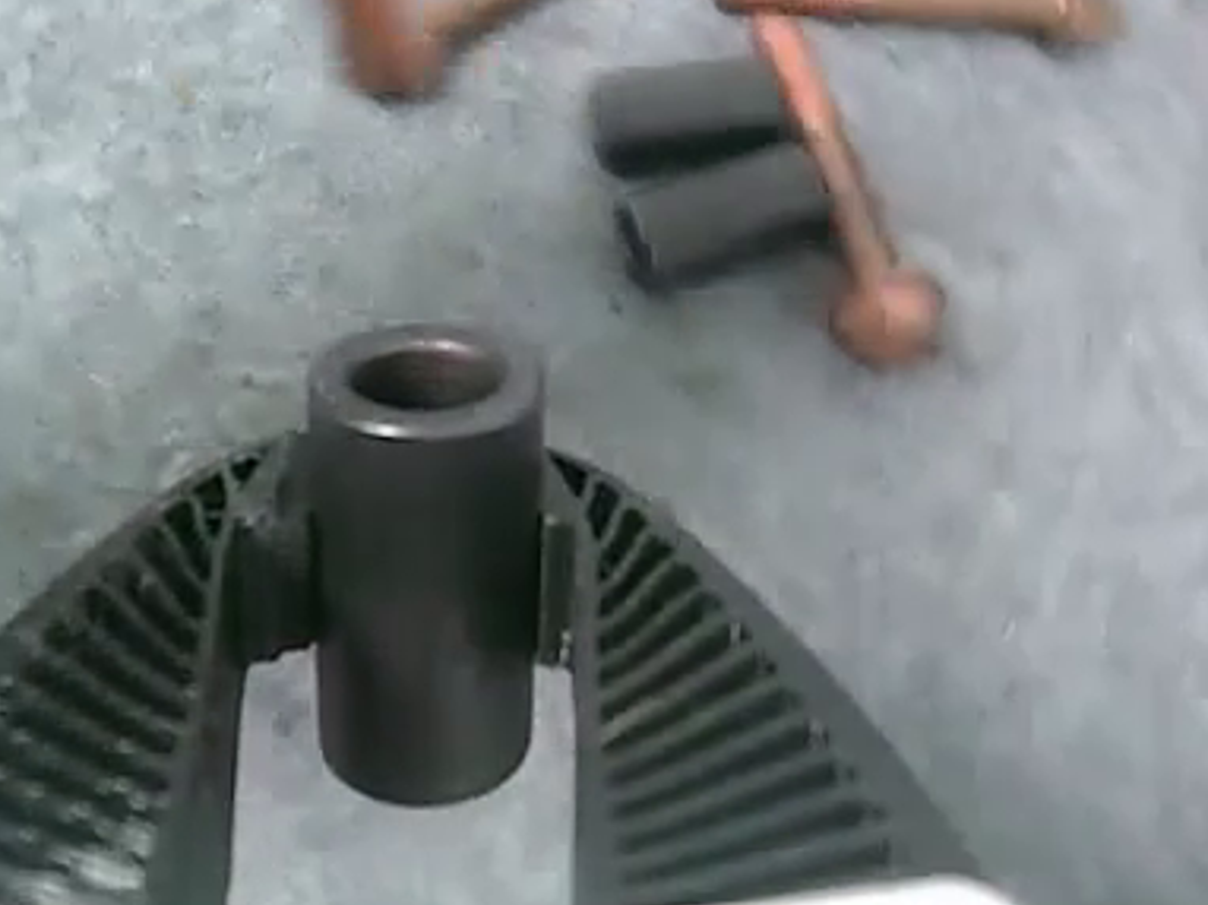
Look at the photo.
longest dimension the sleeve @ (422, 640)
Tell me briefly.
End to end, the sleeve @ (422, 640) spans about 4.2 centimetres.
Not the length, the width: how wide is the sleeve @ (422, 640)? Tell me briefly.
The width of the sleeve @ (422, 640) is 1.9 centimetres.
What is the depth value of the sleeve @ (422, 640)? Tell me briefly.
The camera is separated from the sleeve @ (422, 640) by 11.9 centimetres.
